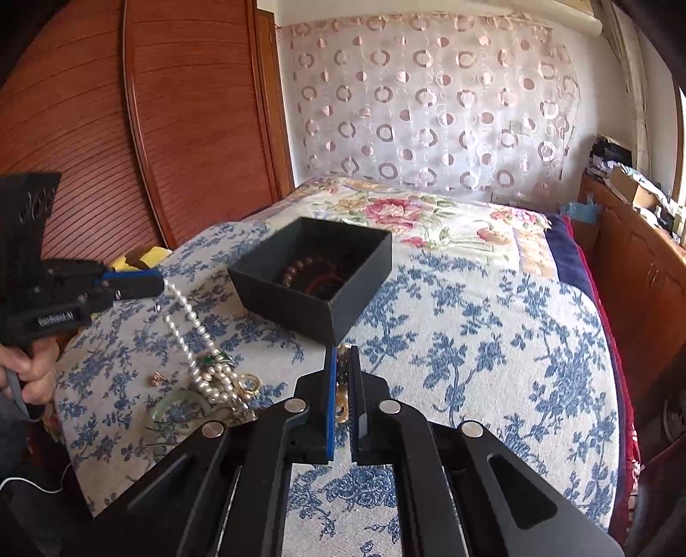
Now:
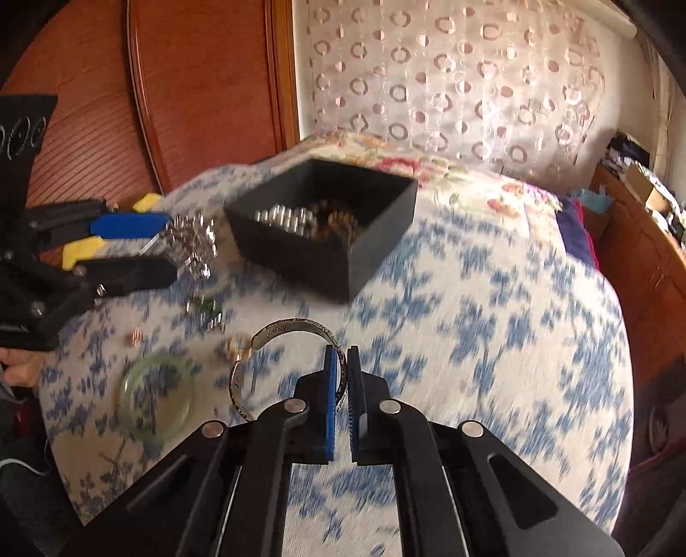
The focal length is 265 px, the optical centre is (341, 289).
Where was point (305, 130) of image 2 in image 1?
[299, 176]
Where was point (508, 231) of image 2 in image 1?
[483, 265]
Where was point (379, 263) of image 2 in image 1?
[362, 309]
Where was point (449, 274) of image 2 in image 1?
[424, 313]
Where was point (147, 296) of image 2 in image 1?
[164, 345]
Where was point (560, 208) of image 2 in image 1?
[549, 226]
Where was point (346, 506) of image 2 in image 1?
[338, 508]
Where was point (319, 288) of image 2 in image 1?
[311, 334]
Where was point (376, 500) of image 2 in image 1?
[363, 502]
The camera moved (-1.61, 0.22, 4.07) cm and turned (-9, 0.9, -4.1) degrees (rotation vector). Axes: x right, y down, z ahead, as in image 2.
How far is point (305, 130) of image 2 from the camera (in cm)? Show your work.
Match in image 1: (299, 176)
Lens distortion: too large to triangulate
Depth ~ 206.3 cm
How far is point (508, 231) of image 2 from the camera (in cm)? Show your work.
Match in image 1: (483, 265)
Lens distortion: too large to triangulate
Depth ~ 26.4 cm
